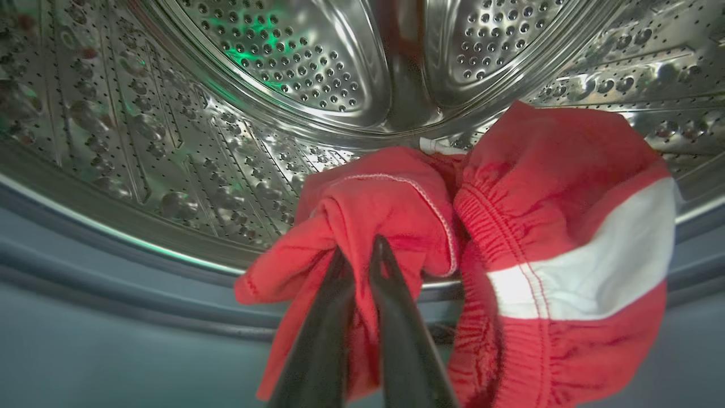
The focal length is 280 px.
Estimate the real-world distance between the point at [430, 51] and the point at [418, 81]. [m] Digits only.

0.035

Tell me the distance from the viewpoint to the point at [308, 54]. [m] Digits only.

0.316

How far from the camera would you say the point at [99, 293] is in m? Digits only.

0.115

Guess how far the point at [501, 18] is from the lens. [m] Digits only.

0.284

